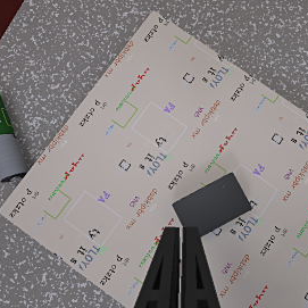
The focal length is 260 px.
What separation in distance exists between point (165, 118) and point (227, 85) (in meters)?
0.047

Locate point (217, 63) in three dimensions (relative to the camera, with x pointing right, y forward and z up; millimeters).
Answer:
(43, 172, 61)

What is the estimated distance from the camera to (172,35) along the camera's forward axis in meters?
0.178

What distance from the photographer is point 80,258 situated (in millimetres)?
172

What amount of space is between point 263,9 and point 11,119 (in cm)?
20.7

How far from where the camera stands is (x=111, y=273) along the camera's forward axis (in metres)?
0.168

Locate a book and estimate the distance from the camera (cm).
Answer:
(268, 265), 15.4 cm

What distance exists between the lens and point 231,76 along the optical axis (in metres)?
0.169

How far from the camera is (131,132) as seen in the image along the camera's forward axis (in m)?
0.175

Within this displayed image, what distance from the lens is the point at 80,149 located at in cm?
17.9

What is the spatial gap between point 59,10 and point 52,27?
15 mm

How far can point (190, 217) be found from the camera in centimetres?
15.1

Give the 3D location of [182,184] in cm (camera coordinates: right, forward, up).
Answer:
(1.9, 16.7, -1.9)

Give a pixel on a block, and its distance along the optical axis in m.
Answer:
(213,205), 0.150 m

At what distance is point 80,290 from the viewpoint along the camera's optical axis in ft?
0.628
